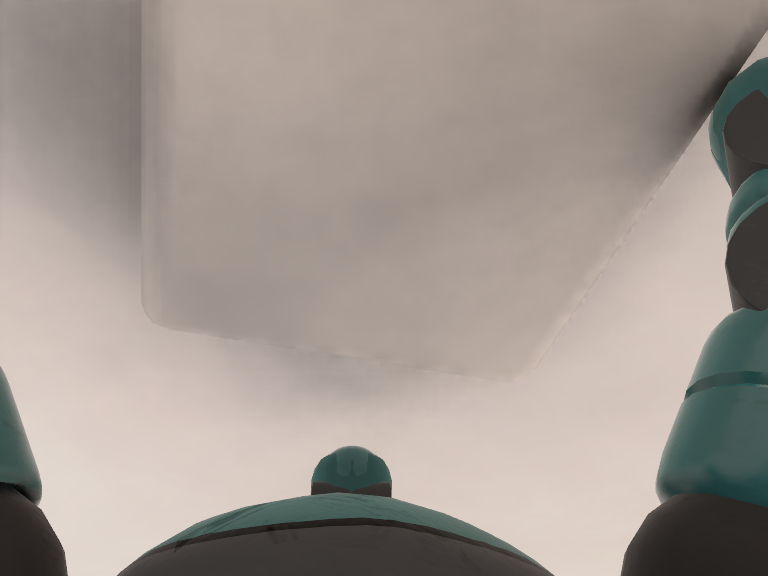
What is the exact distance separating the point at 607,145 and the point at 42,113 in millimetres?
117

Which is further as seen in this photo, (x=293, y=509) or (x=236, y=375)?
(x=236, y=375)

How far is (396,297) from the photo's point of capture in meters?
0.136

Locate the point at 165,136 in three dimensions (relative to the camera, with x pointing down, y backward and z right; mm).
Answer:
(-26, -109, -38)

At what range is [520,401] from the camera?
8.30 inches

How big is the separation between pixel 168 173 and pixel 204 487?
0.169 metres

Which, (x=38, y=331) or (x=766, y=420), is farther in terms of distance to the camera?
(x=38, y=331)

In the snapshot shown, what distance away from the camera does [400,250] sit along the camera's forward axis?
12.7cm

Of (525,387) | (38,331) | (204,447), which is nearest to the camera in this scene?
(38,331)

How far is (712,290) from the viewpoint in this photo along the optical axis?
0.176m

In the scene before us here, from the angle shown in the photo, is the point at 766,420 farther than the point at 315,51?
No

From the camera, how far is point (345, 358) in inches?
7.62

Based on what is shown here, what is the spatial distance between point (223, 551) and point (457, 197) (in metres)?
0.094

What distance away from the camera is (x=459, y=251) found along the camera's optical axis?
128 mm

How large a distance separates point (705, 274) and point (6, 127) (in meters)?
0.178

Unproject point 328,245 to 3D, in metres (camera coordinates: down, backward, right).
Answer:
(-0.009, -0.126, -0.011)

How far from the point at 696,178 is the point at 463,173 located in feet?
0.231

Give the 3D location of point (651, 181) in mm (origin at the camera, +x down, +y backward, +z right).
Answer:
(-20, -117, 50)

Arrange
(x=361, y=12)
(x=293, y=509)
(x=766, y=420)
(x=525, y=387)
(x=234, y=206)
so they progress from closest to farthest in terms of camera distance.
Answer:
(x=293, y=509) → (x=766, y=420) → (x=361, y=12) → (x=234, y=206) → (x=525, y=387)

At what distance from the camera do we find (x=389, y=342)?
14.7cm

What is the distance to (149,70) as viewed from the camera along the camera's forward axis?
4.03 inches

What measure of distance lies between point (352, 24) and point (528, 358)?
0.090 m

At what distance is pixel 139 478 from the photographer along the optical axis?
241 mm
